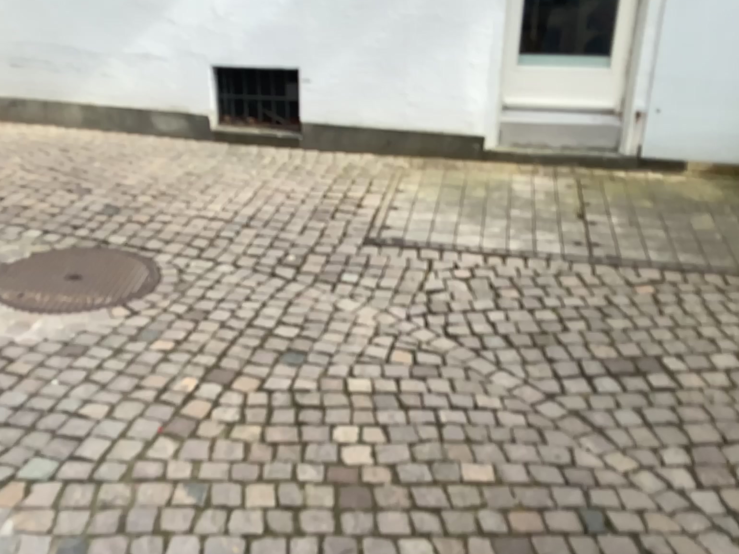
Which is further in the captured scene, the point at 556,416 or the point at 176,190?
the point at 176,190

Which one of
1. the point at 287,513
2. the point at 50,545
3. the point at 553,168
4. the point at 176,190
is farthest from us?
the point at 553,168

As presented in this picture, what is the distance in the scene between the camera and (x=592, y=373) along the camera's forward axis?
2.81 meters

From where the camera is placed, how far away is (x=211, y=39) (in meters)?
4.86

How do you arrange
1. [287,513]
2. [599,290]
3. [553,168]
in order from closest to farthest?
[287,513] → [599,290] → [553,168]

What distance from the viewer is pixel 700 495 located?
2254 millimetres

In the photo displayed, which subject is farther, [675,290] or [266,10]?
[266,10]

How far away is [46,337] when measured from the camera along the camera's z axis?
2823mm

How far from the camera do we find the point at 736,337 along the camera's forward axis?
3.05 metres

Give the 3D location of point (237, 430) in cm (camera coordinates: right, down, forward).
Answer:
(-41, 48, 236)

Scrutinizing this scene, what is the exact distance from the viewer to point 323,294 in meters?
3.32

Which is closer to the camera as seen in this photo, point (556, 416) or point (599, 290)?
point (556, 416)

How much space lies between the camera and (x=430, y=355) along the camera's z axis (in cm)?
288

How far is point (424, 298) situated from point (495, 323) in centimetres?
35

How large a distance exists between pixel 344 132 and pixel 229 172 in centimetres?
84

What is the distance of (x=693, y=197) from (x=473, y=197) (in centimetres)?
120

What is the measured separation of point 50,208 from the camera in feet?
13.3

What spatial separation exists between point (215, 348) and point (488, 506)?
1.20m

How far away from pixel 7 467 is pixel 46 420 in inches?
9.2

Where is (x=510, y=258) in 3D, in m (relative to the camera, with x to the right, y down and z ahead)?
(0.67, -0.09, 3.66)

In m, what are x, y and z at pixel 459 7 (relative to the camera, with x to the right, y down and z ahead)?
(0.53, -1.60, 4.50)

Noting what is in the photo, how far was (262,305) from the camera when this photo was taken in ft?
10.5

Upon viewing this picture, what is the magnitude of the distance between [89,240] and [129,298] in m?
0.71
